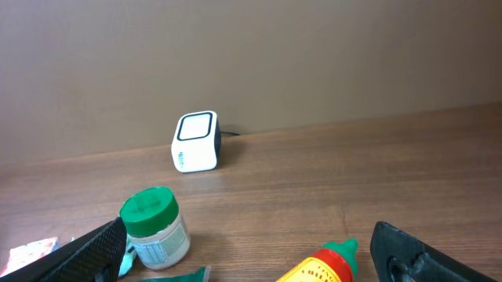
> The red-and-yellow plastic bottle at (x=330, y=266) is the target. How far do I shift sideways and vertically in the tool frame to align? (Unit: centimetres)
Right 7.3 cm, down 12.6 cm.
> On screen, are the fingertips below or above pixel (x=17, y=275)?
Above.
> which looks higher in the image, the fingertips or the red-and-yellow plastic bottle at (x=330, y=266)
The fingertips.
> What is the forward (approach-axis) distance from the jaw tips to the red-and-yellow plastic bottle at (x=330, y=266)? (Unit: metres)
0.087 m.
